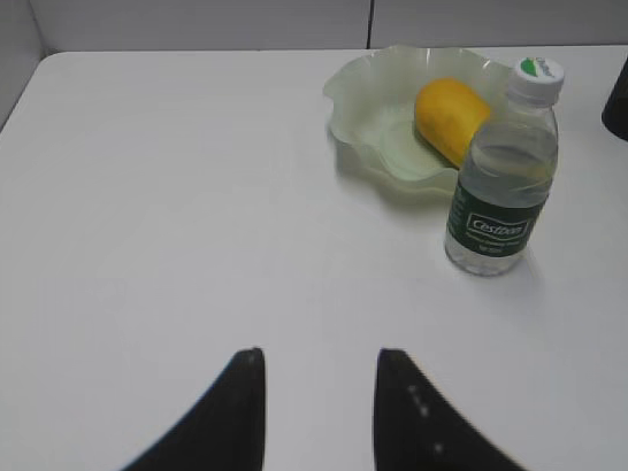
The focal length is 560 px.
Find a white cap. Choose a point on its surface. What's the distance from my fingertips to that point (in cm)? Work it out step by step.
Where the fingertips would meet: at (316, 387), depth ~ 12.0 cm
White cap: at (537, 78), depth ~ 34.1 cm
Ahead = object depth - fingertip depth = 34.1 - 12.0 = 22.1 cm
Right of the fingertips ~ 13.6 cm
Down from the fingertips ~ -12.8 cm
Total distance = sqrt(ahead**2 + right**2 + down**2) = sqrt(22.1**2 + 13.6**2 + (-12.8)**2) = 28.9 cm
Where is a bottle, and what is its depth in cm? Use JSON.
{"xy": [508, 167], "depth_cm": 37.9}
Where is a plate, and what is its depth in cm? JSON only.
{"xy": [373, 92], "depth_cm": 58.4}
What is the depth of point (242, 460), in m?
0.091
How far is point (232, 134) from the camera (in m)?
0.576
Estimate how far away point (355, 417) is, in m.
0.371
